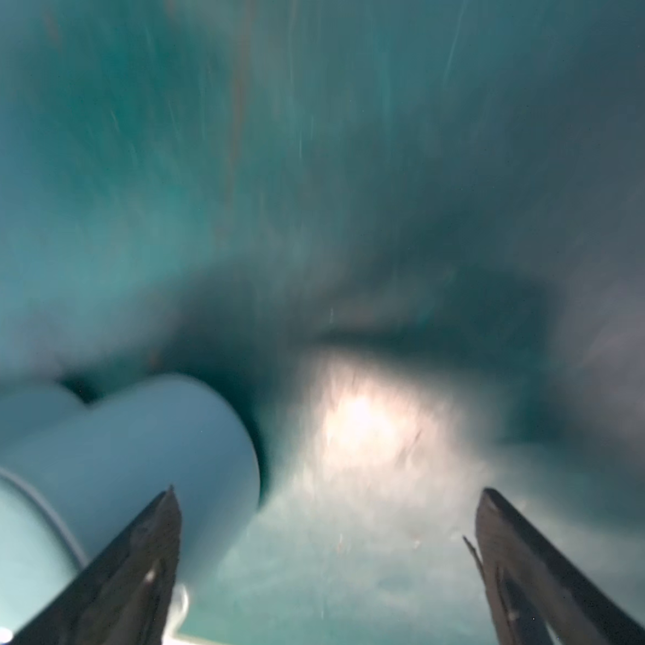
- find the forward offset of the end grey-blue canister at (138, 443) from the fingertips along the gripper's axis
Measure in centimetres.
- around 3.1 cm
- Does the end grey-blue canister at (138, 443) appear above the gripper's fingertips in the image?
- yes
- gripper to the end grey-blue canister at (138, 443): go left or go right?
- left
